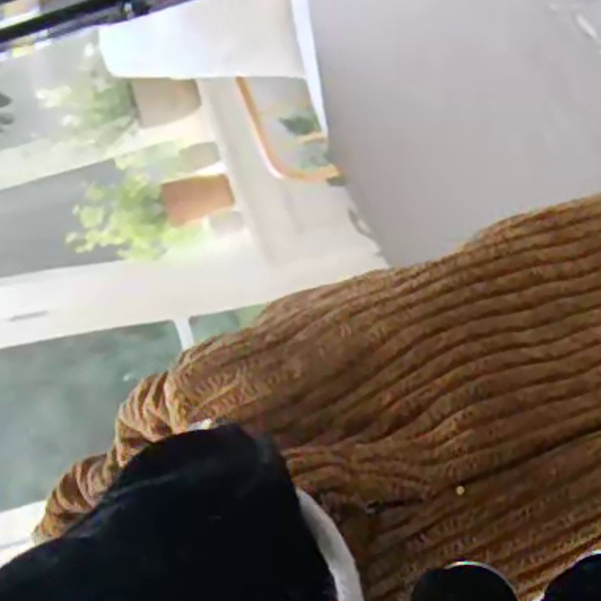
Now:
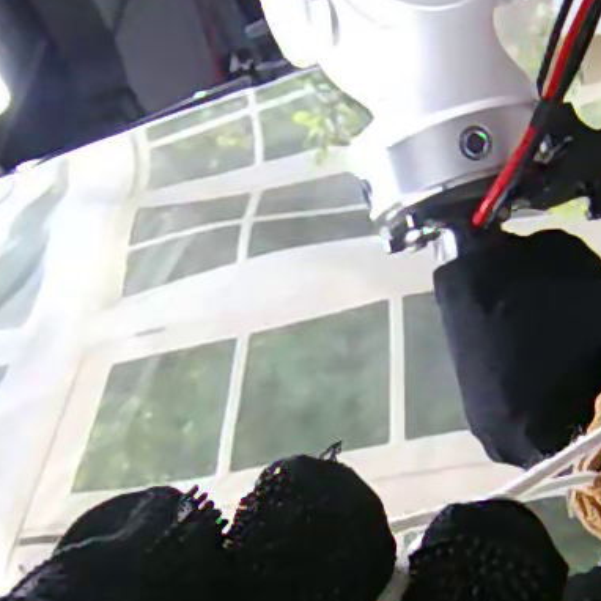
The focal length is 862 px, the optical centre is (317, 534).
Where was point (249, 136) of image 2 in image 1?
out of view
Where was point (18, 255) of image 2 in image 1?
out of view
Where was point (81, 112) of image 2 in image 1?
out of view
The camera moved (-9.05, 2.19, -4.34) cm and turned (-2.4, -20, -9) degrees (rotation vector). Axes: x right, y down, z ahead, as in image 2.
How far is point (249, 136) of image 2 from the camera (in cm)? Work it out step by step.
In image 1: out of view, so can't triangulate
Depth ~ 110.9 cm
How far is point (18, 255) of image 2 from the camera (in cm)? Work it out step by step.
In image 1: out of view, so can't triangulate
Depth ~ 111.8 cm
